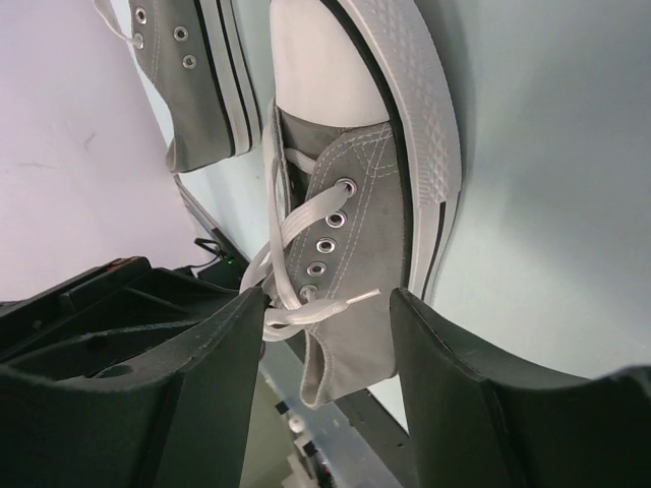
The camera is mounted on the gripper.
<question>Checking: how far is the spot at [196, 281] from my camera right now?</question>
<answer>Looks like 24.2cm.</answer>
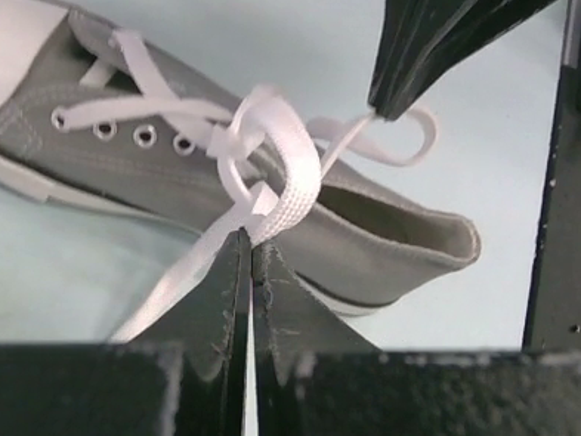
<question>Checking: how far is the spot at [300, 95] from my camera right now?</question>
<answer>Looks like 32.4cm.</answer>
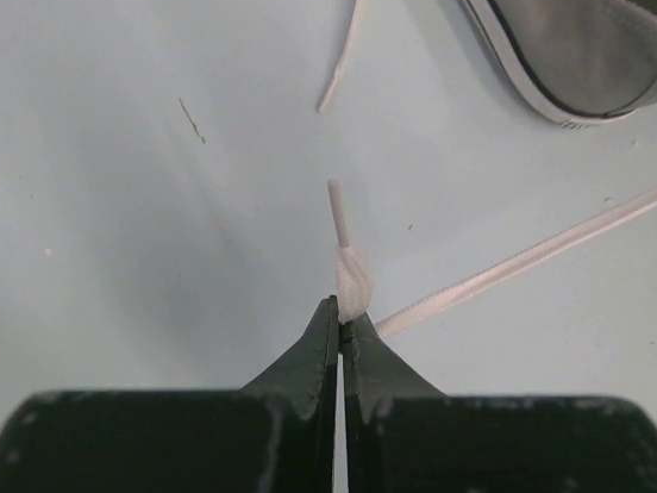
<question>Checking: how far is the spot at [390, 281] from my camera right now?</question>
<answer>Looks like 24.4cm.</answer>
